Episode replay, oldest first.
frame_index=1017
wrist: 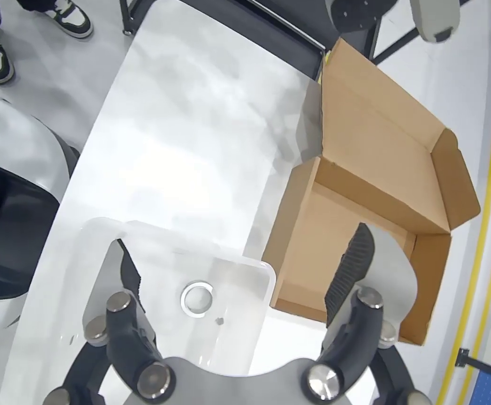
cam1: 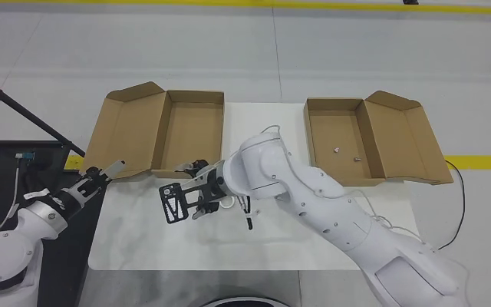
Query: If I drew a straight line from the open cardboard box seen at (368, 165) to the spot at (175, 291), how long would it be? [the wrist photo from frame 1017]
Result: 35.3 cm
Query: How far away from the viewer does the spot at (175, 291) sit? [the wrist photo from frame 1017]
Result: 30.0 cm
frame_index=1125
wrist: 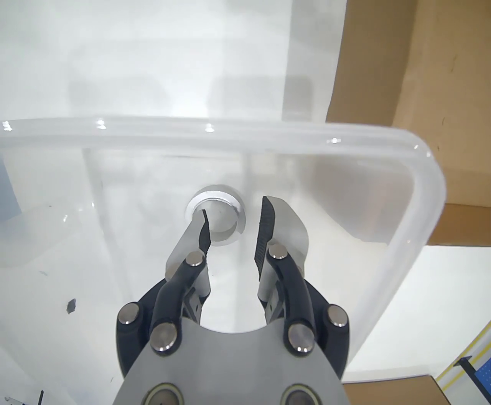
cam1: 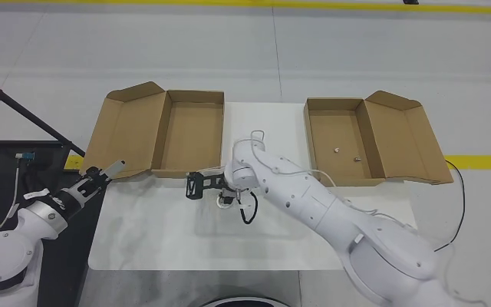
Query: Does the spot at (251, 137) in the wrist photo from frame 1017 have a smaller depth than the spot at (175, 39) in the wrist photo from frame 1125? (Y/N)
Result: N
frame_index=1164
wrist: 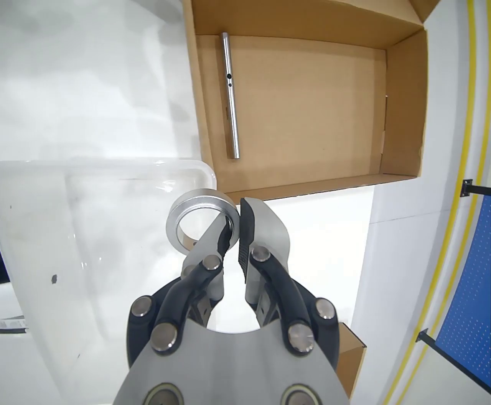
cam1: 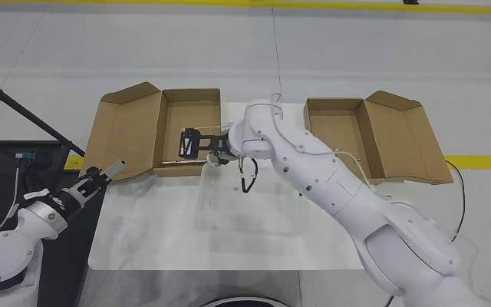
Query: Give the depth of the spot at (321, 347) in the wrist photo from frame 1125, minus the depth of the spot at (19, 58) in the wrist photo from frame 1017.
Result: -70.9 cm
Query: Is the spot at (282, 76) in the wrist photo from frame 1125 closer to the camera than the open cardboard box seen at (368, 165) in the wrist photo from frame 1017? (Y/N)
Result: Y
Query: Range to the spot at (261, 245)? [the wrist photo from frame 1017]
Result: 34.6 cm
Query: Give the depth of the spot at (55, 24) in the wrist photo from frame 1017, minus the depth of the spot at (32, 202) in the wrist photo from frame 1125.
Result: 66.0 cm
